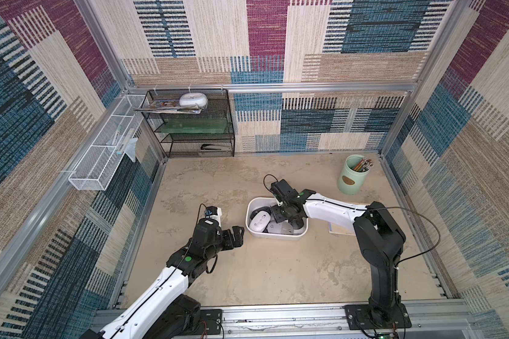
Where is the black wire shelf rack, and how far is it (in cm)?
(179, 138), 117.1 cm
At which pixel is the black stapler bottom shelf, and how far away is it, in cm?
(213, 147), 110.5 cm
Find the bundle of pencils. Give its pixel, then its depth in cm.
(365, 164), 93.9 cm
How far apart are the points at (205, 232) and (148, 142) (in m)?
0.747
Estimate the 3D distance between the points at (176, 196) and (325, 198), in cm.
72.0
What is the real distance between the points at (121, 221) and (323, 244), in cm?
80.2
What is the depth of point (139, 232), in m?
1.011
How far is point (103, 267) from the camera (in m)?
0.806
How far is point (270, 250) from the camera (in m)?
0.891
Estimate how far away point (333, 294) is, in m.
0.807
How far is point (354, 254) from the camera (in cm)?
89.6
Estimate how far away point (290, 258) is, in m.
0.882
